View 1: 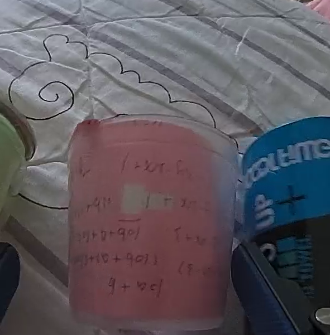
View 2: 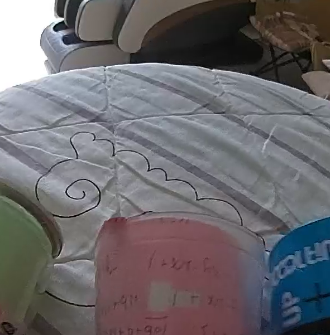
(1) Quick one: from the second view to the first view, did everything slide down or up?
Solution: Up
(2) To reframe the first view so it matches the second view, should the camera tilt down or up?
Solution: Up
